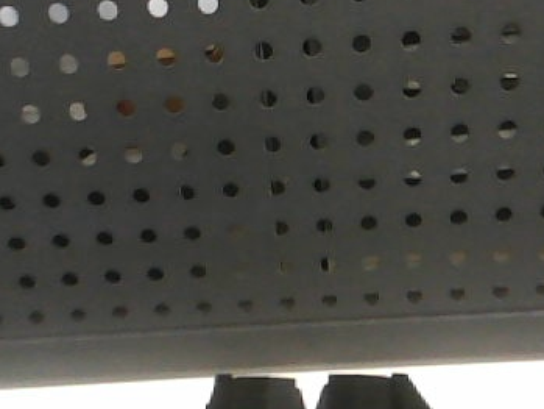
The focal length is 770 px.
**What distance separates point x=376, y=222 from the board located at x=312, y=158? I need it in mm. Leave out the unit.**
34

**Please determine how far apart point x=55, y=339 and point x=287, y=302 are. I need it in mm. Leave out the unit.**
92

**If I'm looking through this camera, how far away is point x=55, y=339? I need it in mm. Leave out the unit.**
307

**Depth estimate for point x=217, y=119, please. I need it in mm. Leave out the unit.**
267

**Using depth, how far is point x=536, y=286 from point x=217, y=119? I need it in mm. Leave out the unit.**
135

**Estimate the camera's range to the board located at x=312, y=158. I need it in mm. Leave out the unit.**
270

